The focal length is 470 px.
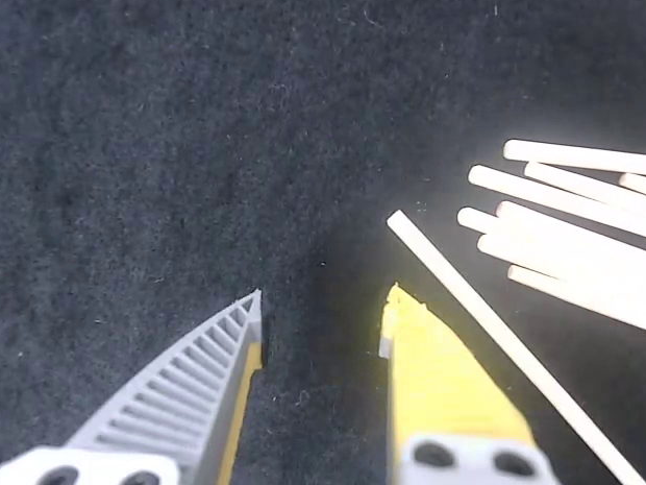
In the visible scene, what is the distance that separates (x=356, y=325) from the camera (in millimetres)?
145

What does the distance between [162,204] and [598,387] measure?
0.472 feet

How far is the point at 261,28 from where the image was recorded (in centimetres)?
13.9

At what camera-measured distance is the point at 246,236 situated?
0.143 meters

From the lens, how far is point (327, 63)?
0.460ft

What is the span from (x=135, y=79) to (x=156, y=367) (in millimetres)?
87

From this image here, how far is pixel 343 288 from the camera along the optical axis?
14.4 centimetres

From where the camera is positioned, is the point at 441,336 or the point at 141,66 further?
the point at 141,66

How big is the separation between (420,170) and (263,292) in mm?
60

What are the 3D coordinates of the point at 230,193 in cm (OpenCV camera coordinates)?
(-2.8, -1.5, 14.2)

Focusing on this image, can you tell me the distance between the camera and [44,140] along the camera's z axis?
0.140m

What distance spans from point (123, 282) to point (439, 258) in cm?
9.6

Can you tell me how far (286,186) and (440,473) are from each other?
90mm

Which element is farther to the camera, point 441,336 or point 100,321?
point 100,321

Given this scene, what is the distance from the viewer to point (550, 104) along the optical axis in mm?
141

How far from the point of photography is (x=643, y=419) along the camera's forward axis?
0.149 m

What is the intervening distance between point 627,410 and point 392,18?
139 millimetres

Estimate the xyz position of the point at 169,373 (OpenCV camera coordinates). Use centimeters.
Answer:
(-3.2, 2.7, 9.9)

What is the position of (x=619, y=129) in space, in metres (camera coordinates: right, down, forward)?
(0.088, -0.033, 0.142)

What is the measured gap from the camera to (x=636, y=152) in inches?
5.61

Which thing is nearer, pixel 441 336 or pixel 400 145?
pixel 441 336
